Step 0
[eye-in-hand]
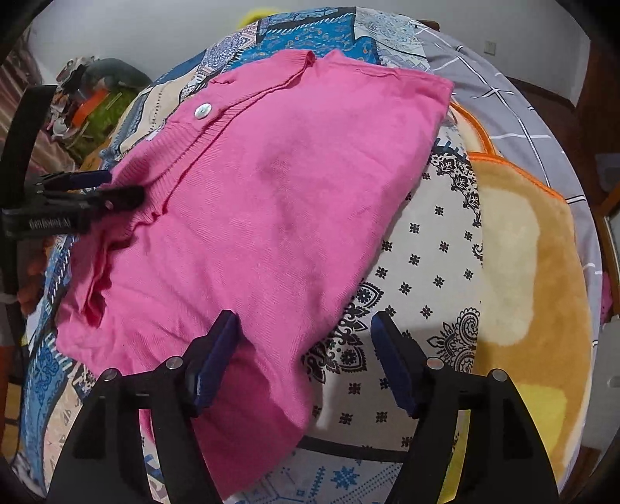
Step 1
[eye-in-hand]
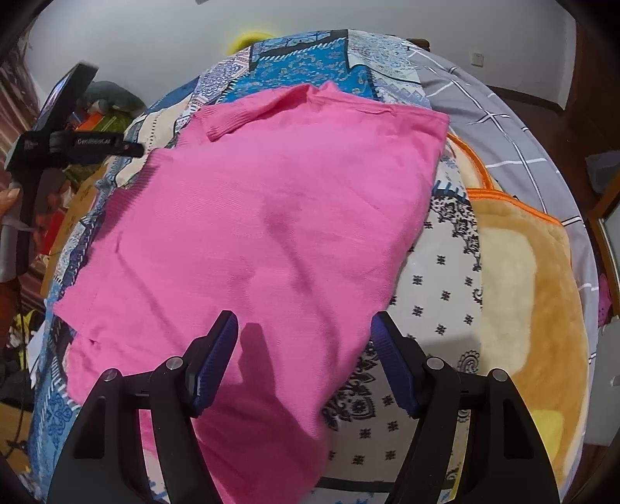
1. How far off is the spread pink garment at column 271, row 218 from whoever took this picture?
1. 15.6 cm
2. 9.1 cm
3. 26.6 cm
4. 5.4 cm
1. 15.6 cm
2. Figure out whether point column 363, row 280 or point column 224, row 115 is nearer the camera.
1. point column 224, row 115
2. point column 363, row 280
2. point column 363, row 280
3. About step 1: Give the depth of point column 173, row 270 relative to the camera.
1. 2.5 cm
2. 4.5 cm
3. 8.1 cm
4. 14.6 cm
4. 14.6 cm
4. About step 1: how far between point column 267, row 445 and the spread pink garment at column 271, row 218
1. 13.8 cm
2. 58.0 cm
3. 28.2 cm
1. 13.8 cm
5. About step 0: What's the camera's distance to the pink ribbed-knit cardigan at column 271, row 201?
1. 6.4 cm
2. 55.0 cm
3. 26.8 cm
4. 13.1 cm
4. 13.1 cm
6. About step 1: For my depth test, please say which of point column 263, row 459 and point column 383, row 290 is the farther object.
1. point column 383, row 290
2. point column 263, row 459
1. point column 383, row 290
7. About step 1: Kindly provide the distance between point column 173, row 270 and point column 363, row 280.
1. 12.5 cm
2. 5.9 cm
1. 12.5 cm
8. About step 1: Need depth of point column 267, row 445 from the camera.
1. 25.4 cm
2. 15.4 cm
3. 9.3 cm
3. 9.3 cm
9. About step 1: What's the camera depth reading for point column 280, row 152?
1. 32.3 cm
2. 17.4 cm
2. 17.4 cm
